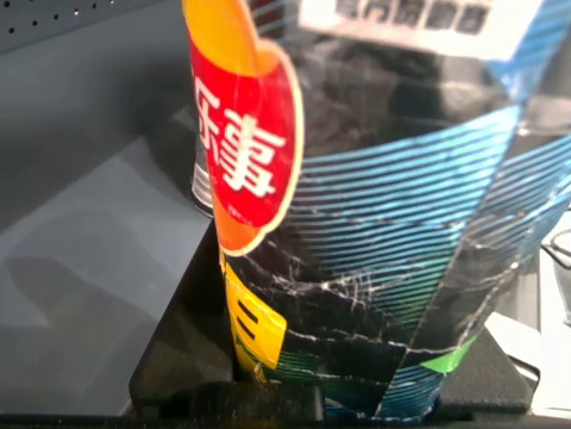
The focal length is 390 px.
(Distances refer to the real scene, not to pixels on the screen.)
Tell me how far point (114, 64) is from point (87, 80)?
4.1 cm

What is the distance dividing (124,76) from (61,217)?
0.18 m

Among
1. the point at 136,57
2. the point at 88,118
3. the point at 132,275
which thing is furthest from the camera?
the point at 136,57

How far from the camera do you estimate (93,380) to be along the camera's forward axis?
20.8 centimetres

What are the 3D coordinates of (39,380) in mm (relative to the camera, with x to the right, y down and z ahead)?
(-129, 87, 197)

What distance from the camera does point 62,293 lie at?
22.9 centimetres

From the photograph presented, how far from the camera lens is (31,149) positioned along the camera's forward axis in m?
0.29

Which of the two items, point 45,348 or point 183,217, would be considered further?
point 183,217

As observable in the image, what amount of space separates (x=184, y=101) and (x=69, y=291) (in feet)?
0.76

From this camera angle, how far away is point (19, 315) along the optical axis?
21.2 cm

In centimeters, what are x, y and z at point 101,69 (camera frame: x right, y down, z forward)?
(-18.0, -14.1, 37.4)

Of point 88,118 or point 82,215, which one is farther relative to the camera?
point 88,118

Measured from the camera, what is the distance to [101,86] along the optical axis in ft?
1.18

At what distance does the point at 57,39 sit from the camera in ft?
1.24

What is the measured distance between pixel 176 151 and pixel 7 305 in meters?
0.18

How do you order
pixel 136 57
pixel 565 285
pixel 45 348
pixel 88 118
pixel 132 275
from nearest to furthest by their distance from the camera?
pixel 45 348 → pixel 132 275 → pixel 88 118 → pixel 136 57 → pixel 565 285

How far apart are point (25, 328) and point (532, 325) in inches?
17.71

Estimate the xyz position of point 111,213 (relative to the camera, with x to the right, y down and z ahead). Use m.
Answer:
(-0.127, 0.000, 0.278)

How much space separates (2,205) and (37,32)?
20.8 cm

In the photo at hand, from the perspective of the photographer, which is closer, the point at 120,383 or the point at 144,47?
the point at 120,383

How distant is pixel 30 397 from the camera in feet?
0.63

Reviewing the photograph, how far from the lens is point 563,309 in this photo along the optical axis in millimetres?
1198

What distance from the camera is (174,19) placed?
48.5 cm
